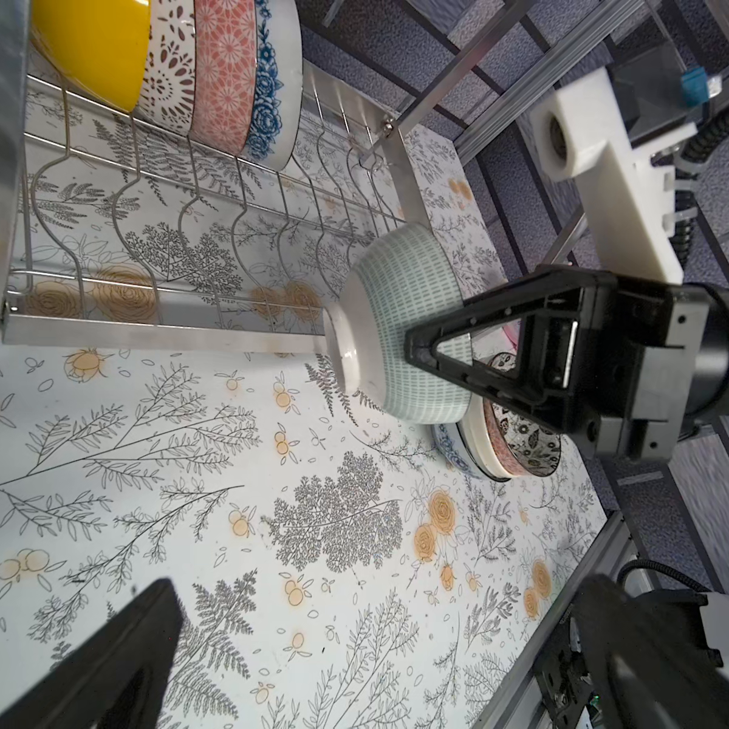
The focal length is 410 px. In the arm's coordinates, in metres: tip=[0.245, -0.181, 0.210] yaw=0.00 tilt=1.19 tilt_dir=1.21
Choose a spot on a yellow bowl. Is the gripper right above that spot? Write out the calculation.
Yellow bowl: pixel (91, 36)
Spot straight below the gripper: (133, 627)
Error right in the picture ≈ -0.124 m
Error up in the picture ≈ 0.251 m
Picture right, in the arm's axes = (cos(yaw), sin(yaw)) = (cos(0.00), sin(0.00)) = (1.000, 0.000)
Picture up, in the arm's axes = (-sin(yaw), cos(yaw)) = (0.000, 1.000)
Move = error right × picture right + error up × picture up = -0.124 × (1.000, 0.000) + 0.251 × (0.000, 1.000) = (-0.124, 0.251) m
New position = tip + move = (0.245, -0.181) + (-0.124, 0.251) = (0.121, 0.070) m
Length of the move = √((-0.124)² + 0.251²) = 0.280 m
Lined up (within 0.02 m)? 0.280 ≥ 0.02, so no
